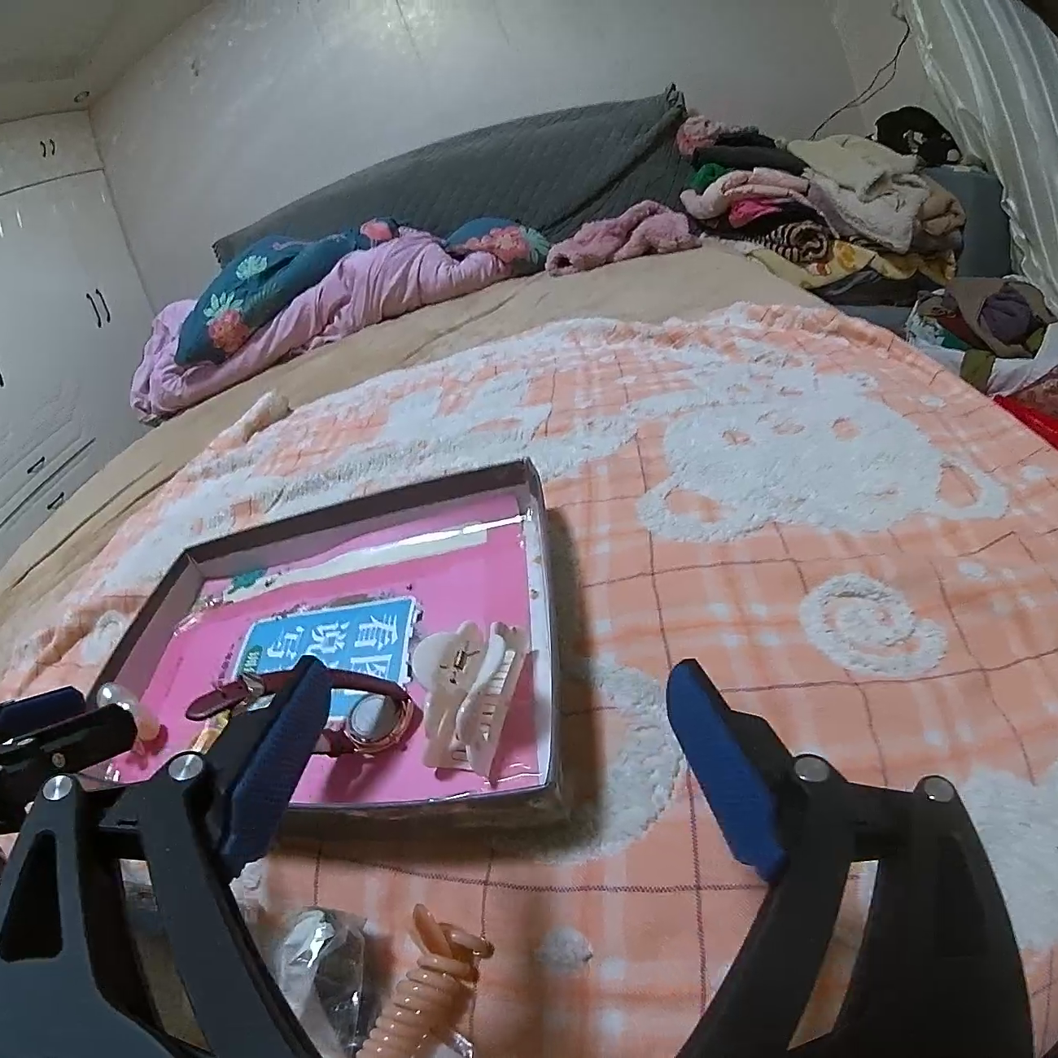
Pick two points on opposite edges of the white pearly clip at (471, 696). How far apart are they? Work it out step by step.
Actual size ≈ 3.8 cm
Edge pixels: (418, 680), (507, 707)
Apparent size = √((507 − 418)² + (707 − 680)²) = 93 px
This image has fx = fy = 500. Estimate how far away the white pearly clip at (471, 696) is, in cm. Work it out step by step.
Distance = focal length × actual size ÷ apparent size = 500 × 3.8 ÷ 93 = 20.4 cm
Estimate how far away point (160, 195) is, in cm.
178.9
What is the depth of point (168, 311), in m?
1.434
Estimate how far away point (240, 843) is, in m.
0.063
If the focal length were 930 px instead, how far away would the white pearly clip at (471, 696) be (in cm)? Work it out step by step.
Distance = focal length × actual size ÷ apparent size = 930 × 3.8 ÷ 93 = 38.0 cm
